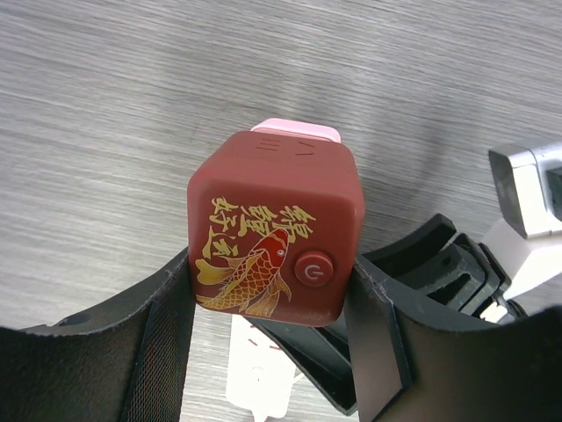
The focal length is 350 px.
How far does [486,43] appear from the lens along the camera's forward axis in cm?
23.9

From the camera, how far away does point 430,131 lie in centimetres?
24.9

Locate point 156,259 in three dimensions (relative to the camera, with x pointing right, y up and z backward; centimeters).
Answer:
(-9.5, -3.6, -26.2)

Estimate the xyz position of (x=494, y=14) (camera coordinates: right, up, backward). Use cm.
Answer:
(14.7, 13.7, -23.5)

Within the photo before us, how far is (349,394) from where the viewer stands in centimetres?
17.8

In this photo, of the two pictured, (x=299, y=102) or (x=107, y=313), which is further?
(x=299, y=102)

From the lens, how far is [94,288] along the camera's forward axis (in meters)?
0.264

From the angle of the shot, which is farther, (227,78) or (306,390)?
(306,390)

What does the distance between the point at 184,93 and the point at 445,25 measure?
0.186 m

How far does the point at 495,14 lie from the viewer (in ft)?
0.771

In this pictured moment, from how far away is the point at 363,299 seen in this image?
10.8 cm

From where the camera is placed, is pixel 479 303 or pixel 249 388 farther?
pixel 249 388

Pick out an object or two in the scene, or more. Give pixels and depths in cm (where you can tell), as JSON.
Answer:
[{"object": "pink socket strip", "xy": [296, 132]}, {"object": "dark red cube", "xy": [274, 230], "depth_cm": 10.5}]

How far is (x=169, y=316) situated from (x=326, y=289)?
0.049 meters

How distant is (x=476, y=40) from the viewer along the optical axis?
23.8cm

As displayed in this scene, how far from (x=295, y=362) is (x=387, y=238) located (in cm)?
12.4

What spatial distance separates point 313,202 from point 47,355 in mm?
72

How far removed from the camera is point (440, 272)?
148 millimetres
